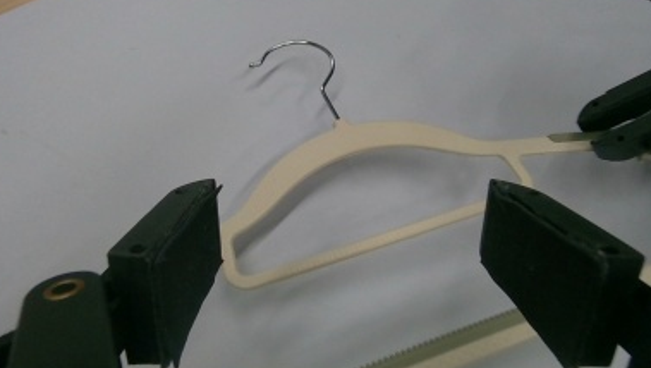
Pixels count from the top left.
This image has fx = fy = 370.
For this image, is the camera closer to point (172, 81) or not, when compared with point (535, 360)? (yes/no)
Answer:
no
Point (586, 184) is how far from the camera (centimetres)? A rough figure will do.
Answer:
23
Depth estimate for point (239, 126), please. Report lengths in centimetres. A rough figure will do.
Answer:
22
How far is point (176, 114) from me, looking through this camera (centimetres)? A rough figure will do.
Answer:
22
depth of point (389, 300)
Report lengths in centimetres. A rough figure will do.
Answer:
18
